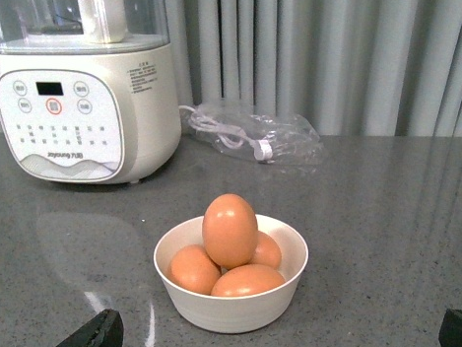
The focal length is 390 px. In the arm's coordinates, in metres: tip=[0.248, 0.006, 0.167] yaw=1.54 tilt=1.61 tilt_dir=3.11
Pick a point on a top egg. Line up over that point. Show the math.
Top egg: pixel (231, 231)
Spot straight below the gripper: below the image
Gap right in the image ~ -0.018 m
Gap up in the image ~ 0.174 m
Image right, in the arm's axes = (cos(yaw), sin(yaw)) = (cos(1.54), sin(1.54)) = (0.031, 1.000)
Image up, in the arm's axes = (-sin(yaw), cos(yaw)) = (-1.000, 0.031)
Move = gap right * image right + gap up * image up = -0.018 * (0.031, 1.000) + 0.174 * (-1.000, 0.031) = (-0.175, -0.013) m
Target = tip + move = (0.248, 0.006) + (-0.175, -0.013) = (0.073, -0.007) m
Length of the move = sqrt((-0.175)**2 + (-0.013)**2) = 0.175 m
Already lined up (within 0.02 m)? 0.175 >= 0.02, so no
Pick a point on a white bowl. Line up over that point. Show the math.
White bowl: pixel (232, 307)
Spot straight below the gripper: below the image
Gap right in the image ~ -0.017 m
Gap up in the image ~ 0.130 m
Image right, in the arm's axes = (cos(yaw), sin(yaw)) = (cos(1.54), sin(1.54)) = (0.031, 1.000)
Image up, in the arm's axes = (-sin(yaw), cos(yaw)) = (-1.000, 0.031)
Move = gap right * image right + gap up * image up = -0.017 * (0.031, 1.000) + 0.130 * (-1.000, 0.031) = (-0.131, -0.013) m
Target = tip + move = (0.248, 0.006) + (-0.131, -0.013) = (0.117, -0.007) m
Length of the move = sqrt((-0.131)**2 + (-0.013)**2) = 0.132 m
Already lined up (within 0.02 m)? 0.132 >= 0.02, so no
